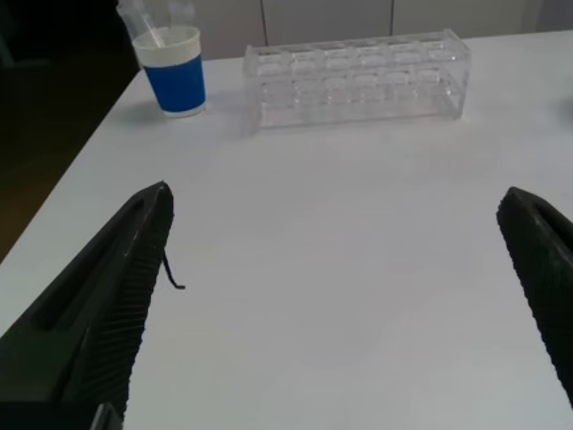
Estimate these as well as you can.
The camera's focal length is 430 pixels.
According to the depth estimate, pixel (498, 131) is 44.7 cm from the camera.
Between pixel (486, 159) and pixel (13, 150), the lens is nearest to pixel (486, 159).
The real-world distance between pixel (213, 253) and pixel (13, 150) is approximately 231.5 cm.
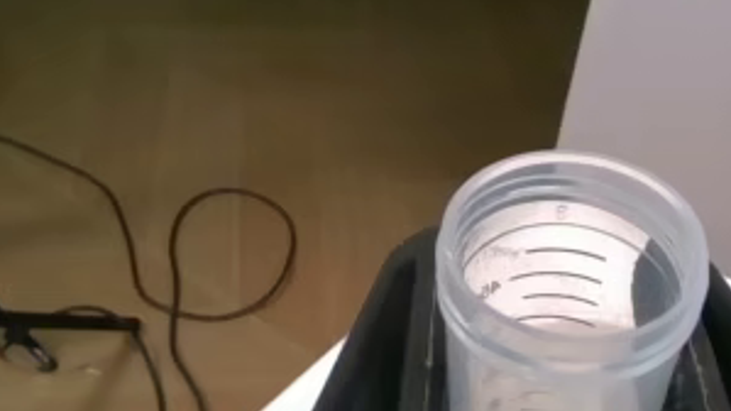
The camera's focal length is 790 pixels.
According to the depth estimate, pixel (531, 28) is 201.8 cm from the camera.
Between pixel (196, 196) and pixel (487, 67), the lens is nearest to pixel (196, 196).
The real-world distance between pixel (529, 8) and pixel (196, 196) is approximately 106.3 cm.
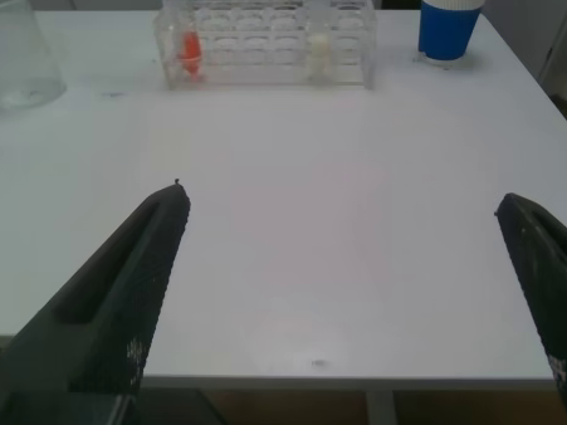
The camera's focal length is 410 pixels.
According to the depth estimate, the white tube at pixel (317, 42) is 44.8 cm from the camera.
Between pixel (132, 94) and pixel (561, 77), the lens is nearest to pixel (132, 94).
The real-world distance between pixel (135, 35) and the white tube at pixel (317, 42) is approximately 29.5 cm.
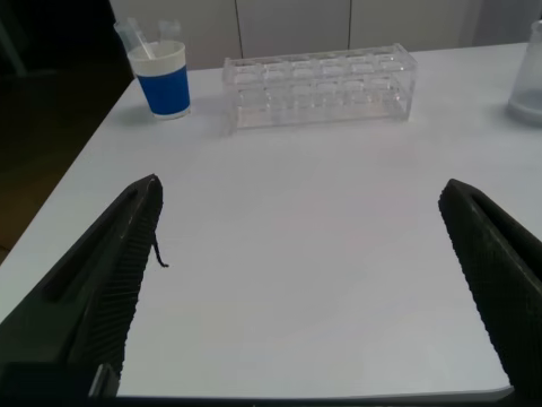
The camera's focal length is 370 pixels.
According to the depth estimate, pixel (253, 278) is 30.6 cm from the camera.
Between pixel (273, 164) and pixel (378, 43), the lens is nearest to pixel (273, 164).
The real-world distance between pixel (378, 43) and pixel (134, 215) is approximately 137.2 cm.
